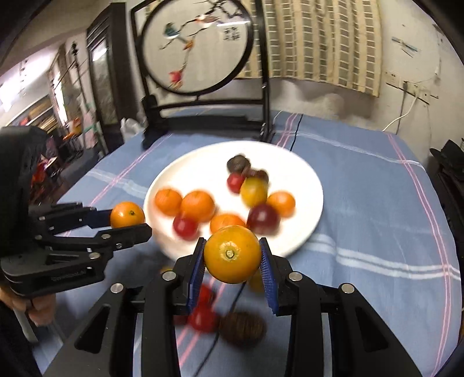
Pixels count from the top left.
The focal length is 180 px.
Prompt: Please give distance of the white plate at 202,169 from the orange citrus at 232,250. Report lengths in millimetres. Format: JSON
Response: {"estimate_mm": 253}

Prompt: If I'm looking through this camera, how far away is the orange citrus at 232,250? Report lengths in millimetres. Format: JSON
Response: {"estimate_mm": 94}

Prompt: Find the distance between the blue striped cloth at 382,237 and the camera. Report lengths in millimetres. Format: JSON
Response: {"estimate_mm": 186}

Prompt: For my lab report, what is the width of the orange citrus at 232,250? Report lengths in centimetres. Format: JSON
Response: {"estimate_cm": 3.3}

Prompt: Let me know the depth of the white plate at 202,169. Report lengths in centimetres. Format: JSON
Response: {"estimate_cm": 32.7}

